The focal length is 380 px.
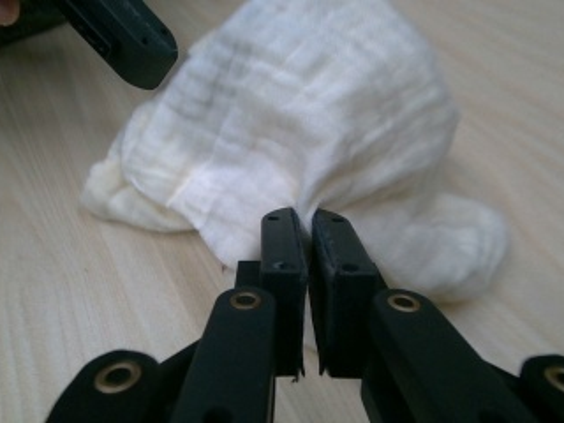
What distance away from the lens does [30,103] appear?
0.22 meters

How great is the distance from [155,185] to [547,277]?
143 millimetres

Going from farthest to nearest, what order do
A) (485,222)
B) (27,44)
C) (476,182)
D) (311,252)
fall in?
(27,44) > (476,182) > (485,222) > (311,252)

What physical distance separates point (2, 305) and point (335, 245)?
0.479 ft

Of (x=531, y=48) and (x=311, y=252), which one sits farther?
(x=531, y=48)

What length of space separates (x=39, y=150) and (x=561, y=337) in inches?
9.56

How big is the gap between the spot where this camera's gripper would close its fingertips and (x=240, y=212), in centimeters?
1.7

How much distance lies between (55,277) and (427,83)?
15.6 centimetres

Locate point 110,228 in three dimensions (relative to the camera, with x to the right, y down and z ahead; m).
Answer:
(-0.076, 0.007, 0.166)

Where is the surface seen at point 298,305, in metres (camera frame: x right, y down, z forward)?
(0.003, 0.018, 0.073)

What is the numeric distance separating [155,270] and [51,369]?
5.1 cm

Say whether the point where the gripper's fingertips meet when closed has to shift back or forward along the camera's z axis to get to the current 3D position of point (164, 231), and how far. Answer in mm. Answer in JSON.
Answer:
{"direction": "forward", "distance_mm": 50}

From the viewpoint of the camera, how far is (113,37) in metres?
0.15

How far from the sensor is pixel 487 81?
0.20m

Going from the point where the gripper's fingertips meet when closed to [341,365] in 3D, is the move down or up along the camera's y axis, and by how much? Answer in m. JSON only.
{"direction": "down", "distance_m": 0.024}

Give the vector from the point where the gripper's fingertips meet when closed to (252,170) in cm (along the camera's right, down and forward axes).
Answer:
(-1.2, -1.9, 0.0)

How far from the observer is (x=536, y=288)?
140 mm

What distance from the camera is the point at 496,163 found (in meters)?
0.17

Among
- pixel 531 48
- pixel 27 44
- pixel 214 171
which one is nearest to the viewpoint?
pixel 214 171

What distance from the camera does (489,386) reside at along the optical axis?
5.1 centimetres

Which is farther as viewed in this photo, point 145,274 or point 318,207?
point 145,274

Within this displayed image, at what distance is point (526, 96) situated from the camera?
0.19 m

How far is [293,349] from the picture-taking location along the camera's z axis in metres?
0.07

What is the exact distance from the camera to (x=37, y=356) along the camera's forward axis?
0.14m

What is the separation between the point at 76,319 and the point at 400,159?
13.2cm

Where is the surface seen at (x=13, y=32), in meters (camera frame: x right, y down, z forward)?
(-0.186, -0.124, 0.254)
